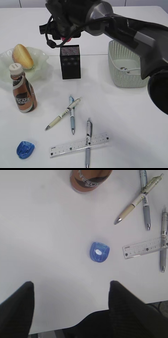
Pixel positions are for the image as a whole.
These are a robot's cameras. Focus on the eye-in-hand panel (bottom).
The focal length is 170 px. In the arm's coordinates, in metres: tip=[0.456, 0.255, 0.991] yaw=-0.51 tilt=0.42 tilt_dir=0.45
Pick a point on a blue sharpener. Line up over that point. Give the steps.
Blue sharpener: at (99, 252)
Where the gripper would land: (42, 260)
Gap right in the image ≈ 0.114 m
Gap up in the image ≈ 0.017 m
Image right, in the arm's axes = (cos(yaw), sin(yaw)) = (cos(-0.51), sin(-0.51)) = (0.873, -0.488)
Image up, in the arm's axes = (-sin(yaw), cos(yaw)) = (0.488, 0.873)
Move = gap right × image right + gap up × image up = 0.114 × (0.873, -0.488) + 0.017 × (0.488, 0.873) = (0.108, -0.041) m
New position = tip + move = (0.456, 0.255) + (0.108, -0.041) = (0.564, 0.214) m
Length of the move = √(0.108² + (-0.041)²) = 0.116 m
Lined up to begin with (within 0.02 m)? 0.116 ≥ 0.02, so no
